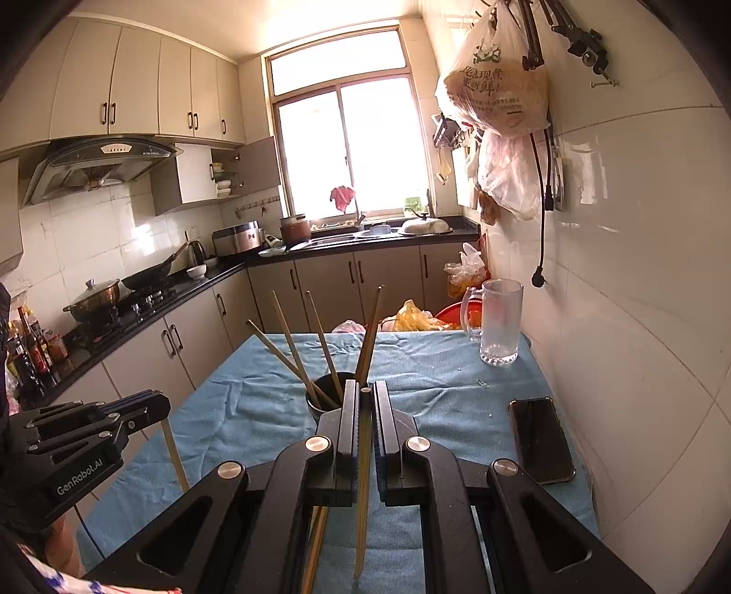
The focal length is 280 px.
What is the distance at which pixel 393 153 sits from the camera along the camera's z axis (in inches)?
73.36

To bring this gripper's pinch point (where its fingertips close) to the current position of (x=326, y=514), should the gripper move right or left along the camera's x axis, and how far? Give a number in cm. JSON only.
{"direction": "left", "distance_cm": 4.2}

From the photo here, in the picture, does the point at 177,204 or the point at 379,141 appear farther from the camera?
the point at 379,141

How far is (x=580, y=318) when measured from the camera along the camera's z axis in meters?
0.454

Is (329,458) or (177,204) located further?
(177,204)

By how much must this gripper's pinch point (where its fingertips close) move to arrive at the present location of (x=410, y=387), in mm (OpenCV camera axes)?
(87, 91, 359)

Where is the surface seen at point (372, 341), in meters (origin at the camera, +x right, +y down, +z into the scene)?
(0.014, 0.033, 0.358)

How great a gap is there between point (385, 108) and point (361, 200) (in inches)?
31.18

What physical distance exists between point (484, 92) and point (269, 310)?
1748mm

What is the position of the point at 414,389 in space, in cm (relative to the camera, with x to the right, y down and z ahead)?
(9.5, 12.9, 48.1)

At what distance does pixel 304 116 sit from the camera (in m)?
1.840

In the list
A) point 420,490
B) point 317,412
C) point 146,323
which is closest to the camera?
point 420,490

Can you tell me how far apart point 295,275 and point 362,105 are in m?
1.438

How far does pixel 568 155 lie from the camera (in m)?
0.382

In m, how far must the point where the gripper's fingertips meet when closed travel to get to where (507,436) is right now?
0.330

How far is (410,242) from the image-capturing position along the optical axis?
148.6cm

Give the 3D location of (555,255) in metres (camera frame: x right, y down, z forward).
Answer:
(0.470, -0.147, 0.549)

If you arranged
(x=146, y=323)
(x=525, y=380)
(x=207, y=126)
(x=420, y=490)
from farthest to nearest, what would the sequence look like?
(x=207, y=126) → (x=146, y=323) → (x=525, y=380) → (x=420, y=490)

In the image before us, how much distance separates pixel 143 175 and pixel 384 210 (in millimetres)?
1817

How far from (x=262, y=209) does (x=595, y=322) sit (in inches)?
90.44

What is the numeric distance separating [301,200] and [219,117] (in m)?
1.008

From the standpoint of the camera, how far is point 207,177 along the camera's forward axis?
5.244 feet

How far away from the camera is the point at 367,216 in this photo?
2085mm

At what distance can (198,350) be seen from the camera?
4.197 ft

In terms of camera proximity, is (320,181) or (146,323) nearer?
(146,323)

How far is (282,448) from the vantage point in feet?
1.270

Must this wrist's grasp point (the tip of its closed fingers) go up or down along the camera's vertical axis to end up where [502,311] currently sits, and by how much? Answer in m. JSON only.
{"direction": "up", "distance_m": 0.044}
